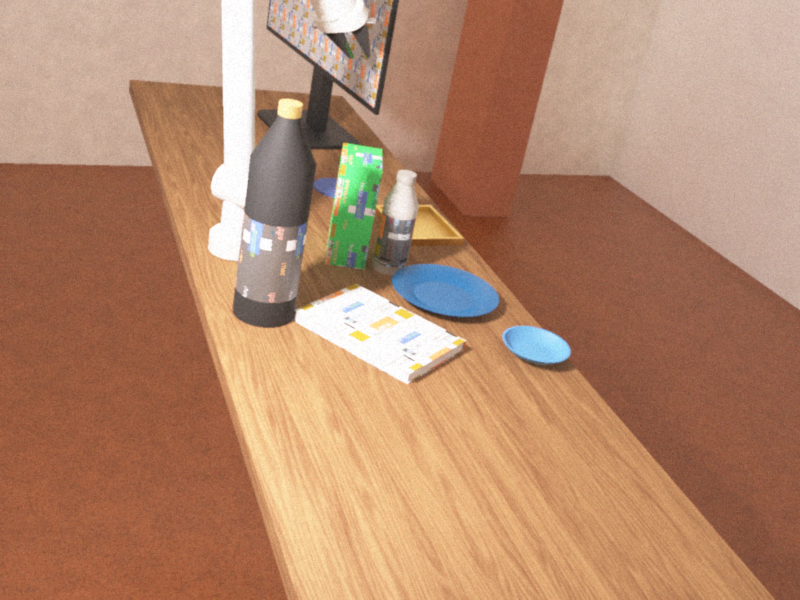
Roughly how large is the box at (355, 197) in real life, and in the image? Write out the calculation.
Physical span ≈ 19.3 cm
Opposite edges: (344, 266), (364, 146)
Apparent span = sqrt((364 - 344)^2 + (266 - 146)^2) = 122 px
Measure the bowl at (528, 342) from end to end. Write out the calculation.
Physical span ≈ 10.0 cm
Opposite edges: (503, 334), (568, 356)
Apparent span = sqrt((568 - 503)^2 + (356 - 334)^2) = 69 px
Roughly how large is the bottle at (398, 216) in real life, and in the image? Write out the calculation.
Physical span ≈ 17.2 cm
Opposite edges: (387, 274), (407, 170)
Apparent span = sqrt((407 - 387)^2 + (274 - 170)^2) = 106 px
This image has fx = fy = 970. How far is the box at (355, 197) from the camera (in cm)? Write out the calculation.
Depth = focal length * physical span / apparent span = 970 * 19.3 / 122 = 153.5 cm
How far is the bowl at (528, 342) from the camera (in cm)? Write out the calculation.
Depth = focal length * physical span / apparent span = 970 * 10.0 / 69 = 140.6 cm
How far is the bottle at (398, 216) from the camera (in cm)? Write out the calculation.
Depth = focal length * physical span / apparent span = 970 * 17.2 / 106 = 157.4 cm
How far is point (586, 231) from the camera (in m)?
4.26
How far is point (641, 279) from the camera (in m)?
3.91
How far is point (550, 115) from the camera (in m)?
4.68
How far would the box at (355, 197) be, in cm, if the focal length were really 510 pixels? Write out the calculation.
Depth = focal length * physical span / apparent span = 510 * 19.3 / 122 = 80.7 cm
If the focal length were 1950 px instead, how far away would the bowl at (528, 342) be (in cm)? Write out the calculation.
Depth = focal length * physical span / apparent span = 1950 * 10.0 / 69 = 282.6 cm
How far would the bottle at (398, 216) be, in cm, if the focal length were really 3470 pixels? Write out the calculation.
Depth = focal length * physical span / apparent span = 3470 * 17.2 / 106 = 563.1 cm
